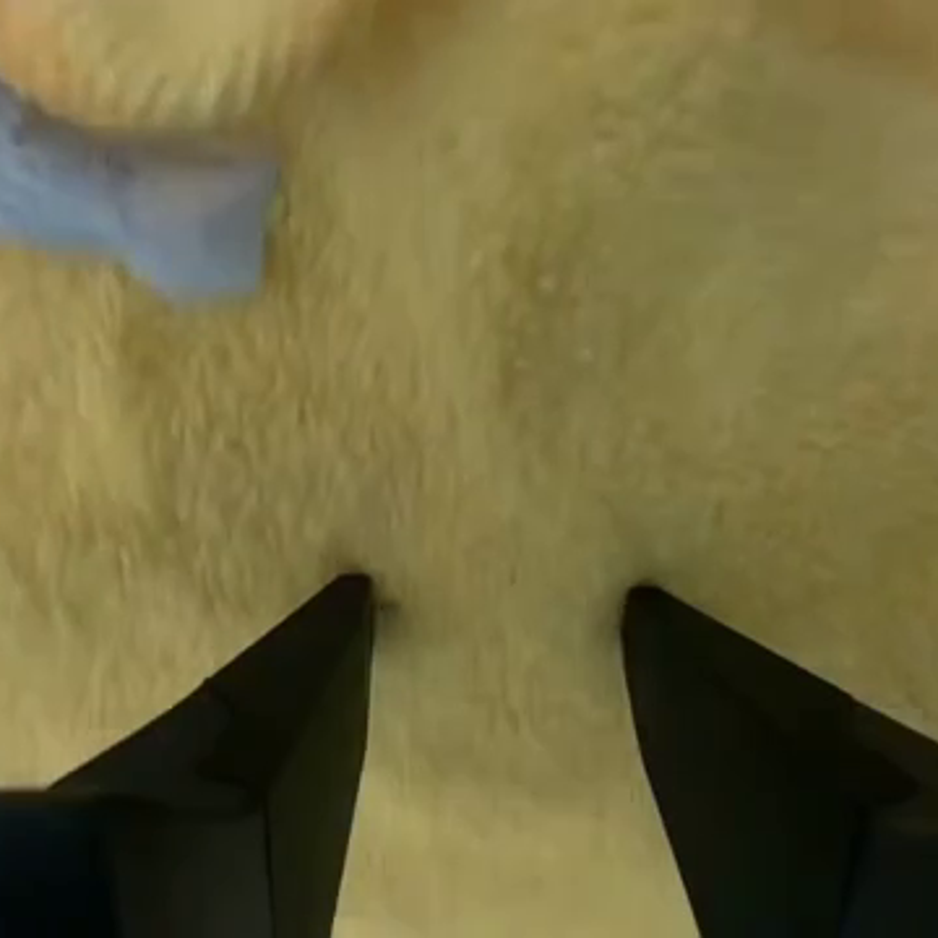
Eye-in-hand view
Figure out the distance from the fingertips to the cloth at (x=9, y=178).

Looks like 8.0 centimeters.

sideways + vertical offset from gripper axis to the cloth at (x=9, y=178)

You'd move 5.9 centimeters to the left and 5.3 centimeters up.

